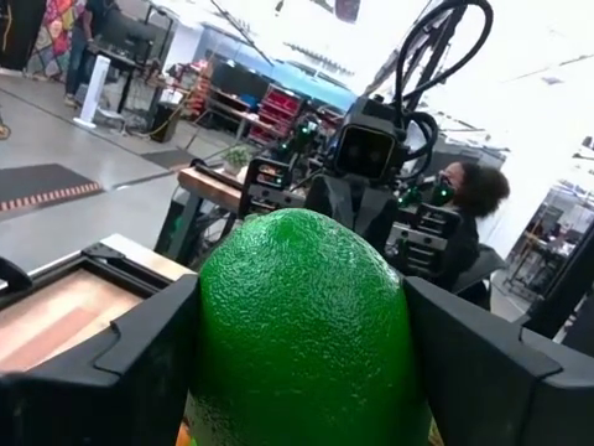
- Give the depth of the spot at pixel (x=512, y=50) relative to the camera. Measure in metres.
= 4.46
- Let me know the depth of the spot at pixel (x=43, y=51). Measure in metres.
= 5.33
- Along the viewing direction, how far away is the spot at pixel (x=68, y=321) in metres?
= 0.55
- Checking: how far is the spot at pixel (x=5, y=242) from my camera right now in metres?
= 2.08
- camera to the spot at pixel (x=551, y=323) distance pls
Measure in metres.
= 0.62
